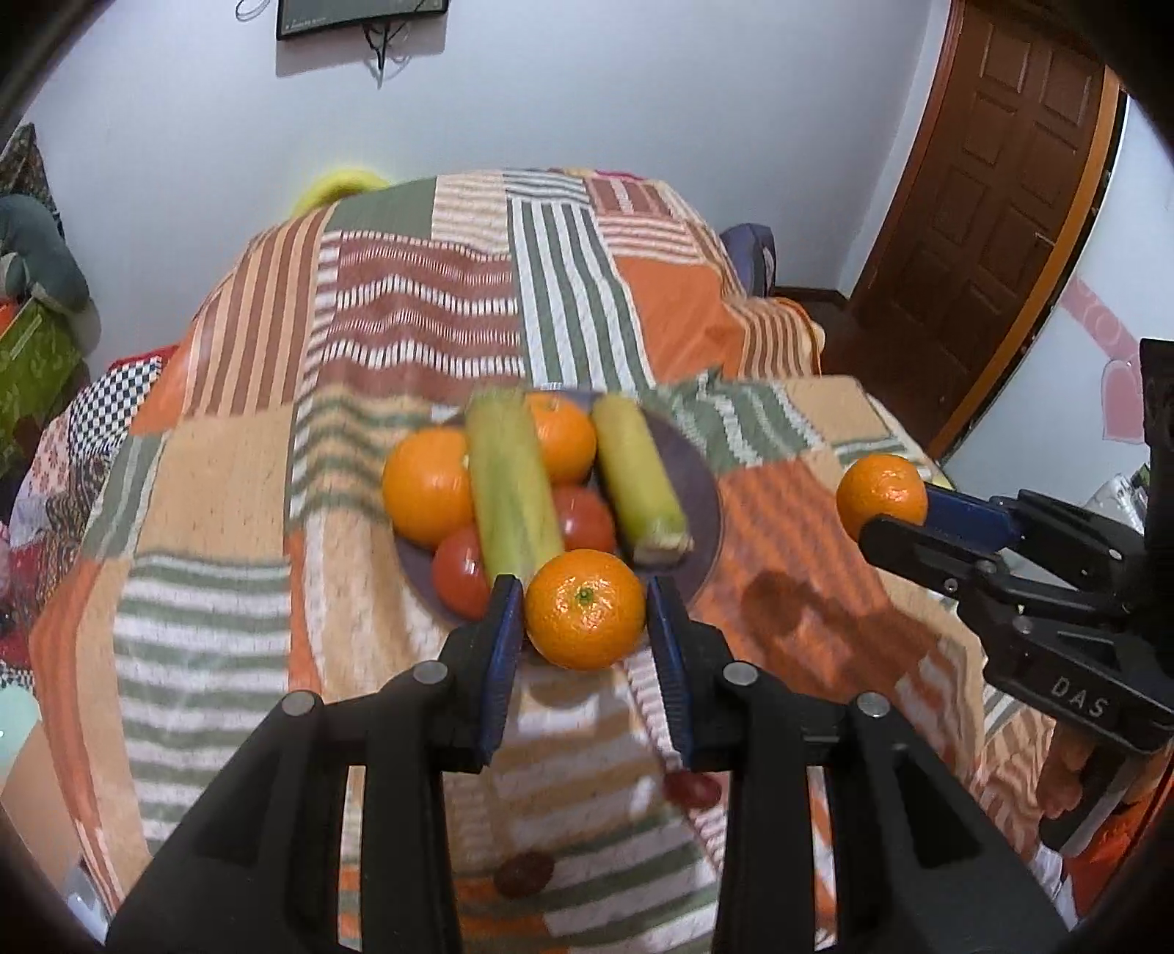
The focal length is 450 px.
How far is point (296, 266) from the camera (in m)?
0.312
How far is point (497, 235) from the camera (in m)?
0.418
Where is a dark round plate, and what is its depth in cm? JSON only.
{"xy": [695, 485], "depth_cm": 27.0}
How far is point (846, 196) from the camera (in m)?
1.434
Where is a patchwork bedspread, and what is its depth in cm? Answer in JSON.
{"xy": [234, 574], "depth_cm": 20.1}
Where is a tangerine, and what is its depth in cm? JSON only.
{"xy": [425, 472], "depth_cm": 21.1}
